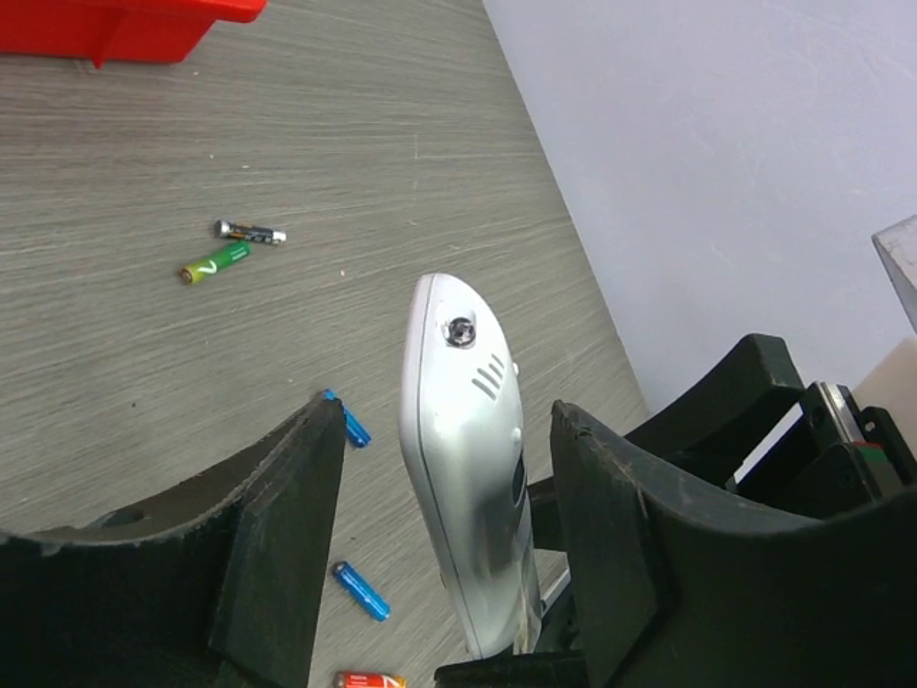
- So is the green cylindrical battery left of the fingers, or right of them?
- That's left.
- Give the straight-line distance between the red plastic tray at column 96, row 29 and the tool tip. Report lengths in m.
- Approximately 0.275 meters.
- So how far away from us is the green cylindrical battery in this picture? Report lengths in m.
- The camera is 0.319 meters from the green cylindrical battery.
